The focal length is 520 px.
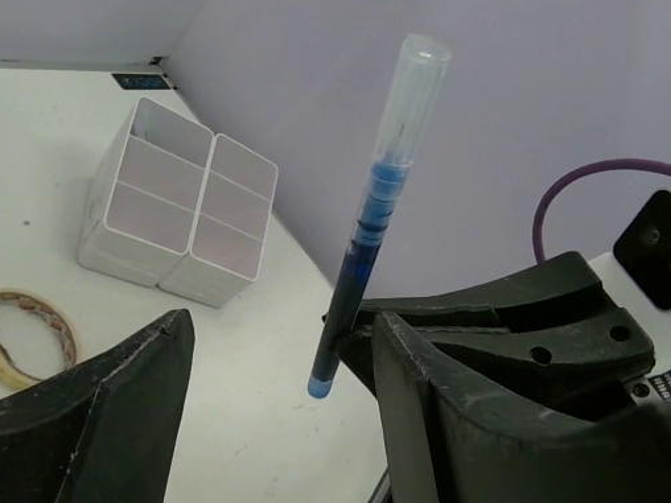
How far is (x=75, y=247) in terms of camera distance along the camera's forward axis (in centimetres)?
54.3

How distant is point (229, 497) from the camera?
50.0 cm

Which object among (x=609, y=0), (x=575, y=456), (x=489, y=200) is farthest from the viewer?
(x=489, y=200)

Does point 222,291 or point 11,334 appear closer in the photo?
point 11,334

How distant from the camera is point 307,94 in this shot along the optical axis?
2.730 feet

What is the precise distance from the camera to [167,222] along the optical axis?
55.8cm

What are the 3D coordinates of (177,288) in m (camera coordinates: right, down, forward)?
(-0.184, 0.043, 0.592)

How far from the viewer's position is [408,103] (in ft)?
0.404

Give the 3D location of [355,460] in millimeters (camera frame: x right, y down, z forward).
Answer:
(25, 265, 655)

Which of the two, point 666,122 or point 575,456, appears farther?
point 666,122

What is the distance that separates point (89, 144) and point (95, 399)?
2.133 feet

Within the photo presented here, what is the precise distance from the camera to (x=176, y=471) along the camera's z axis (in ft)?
1.561

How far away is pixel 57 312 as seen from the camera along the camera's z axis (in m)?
0.469

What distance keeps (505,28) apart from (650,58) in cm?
17.4

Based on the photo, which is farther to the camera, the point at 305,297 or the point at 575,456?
the point at 305,297

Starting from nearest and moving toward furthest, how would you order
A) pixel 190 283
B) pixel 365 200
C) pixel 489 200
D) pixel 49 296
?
pixel 365 200 < pixel 49 296 < pixel 190 283 < pixel 489 200

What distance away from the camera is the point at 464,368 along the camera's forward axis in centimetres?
10.1

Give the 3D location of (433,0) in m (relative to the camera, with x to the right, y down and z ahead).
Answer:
(0.134, -0.343, 0.725)

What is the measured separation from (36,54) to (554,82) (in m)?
0.698

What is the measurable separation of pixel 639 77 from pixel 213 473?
0.670 metres

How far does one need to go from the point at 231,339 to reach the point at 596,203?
0.509m

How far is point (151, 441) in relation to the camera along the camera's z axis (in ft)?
0.351
